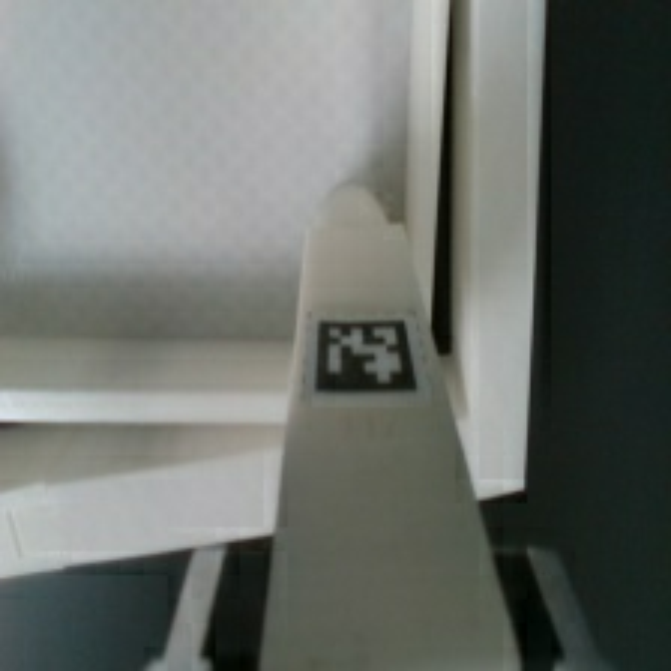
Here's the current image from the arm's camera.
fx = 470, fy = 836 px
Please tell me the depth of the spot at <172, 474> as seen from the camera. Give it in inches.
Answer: 6.7 inches.
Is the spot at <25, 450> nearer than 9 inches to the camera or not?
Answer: Yes.
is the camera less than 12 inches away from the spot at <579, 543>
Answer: Yes.
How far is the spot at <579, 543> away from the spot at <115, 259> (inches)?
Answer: 8.1 inches.
